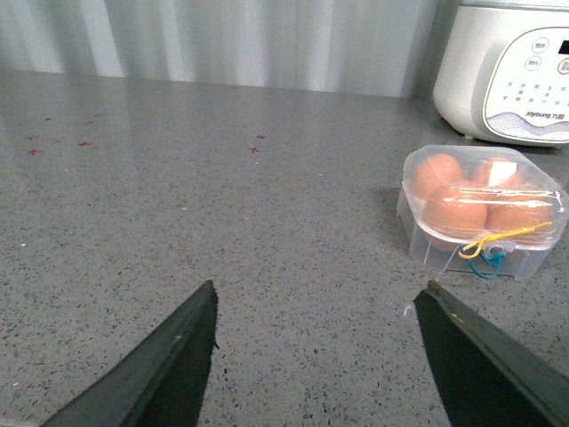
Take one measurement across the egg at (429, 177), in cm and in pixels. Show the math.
True size ≈ 4.4 cm
Endpoints: (410, 189), (456, 161)
Size in pixels = √((456 - 410)² + (189 - 161)²) = 54 px
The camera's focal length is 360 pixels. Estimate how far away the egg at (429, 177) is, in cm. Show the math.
Depth = focal length × true size / size in pixels = 360 × 4.4 / 54 = 29.3 cm
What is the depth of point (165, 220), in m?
0.301
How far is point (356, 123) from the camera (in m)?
0.558
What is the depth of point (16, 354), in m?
0.190
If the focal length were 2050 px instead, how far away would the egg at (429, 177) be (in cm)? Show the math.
Depth = focal length × true size / size in pixels = 2050 × 4.4 / 54 = 167.0 cm
